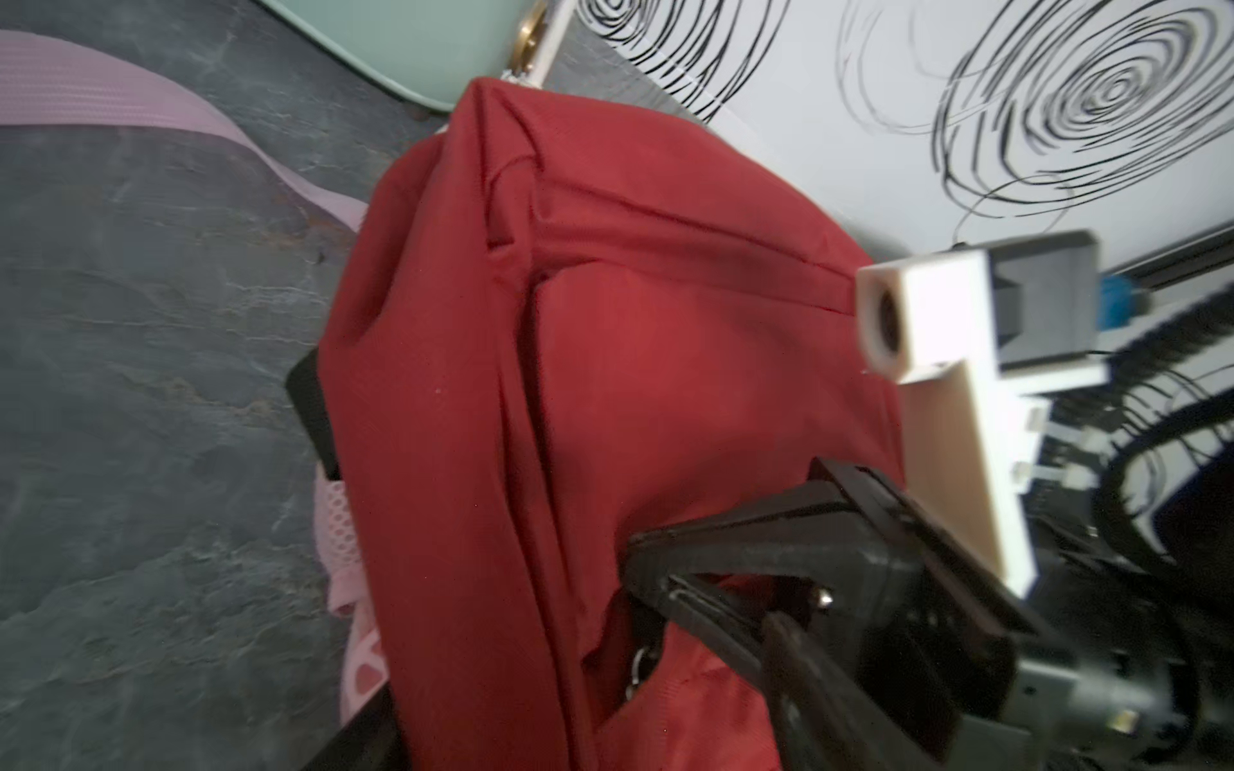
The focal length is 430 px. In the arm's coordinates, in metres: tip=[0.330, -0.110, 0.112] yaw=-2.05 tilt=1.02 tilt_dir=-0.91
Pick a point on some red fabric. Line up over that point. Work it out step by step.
Red fabric: pixel (593, 360)
Spot straight below the gripper: (468, 616)
Error right in the picture ≈ 0.013 m
Error up in the picture ≈ 0.081 m
Picture right, in the arm's axes = (cos(yaw), sin(yaw)) = (cos(-2.05), sin(-2.05)) = (-0.461, -0.887)
Picture up, in the arm's axes = (-sin(yaw), cos(yaw)) = (0.887, -0.461)
Move = error right × picture right + error up × picture up = 0.013 × (-0.461, -0.887) + 0.081 × (0.887, -0.461) = (0.066, -0.049) m
Target = tip + move = (0.330, -0.110) + (0.066, -0.049) = (0.396, -0.159) m
Distance to move = √(0.066² + (-0.049)²) = 0.082 m
Lined up already (within 0.02 m)? 0.082 ≥ 0.02, so no
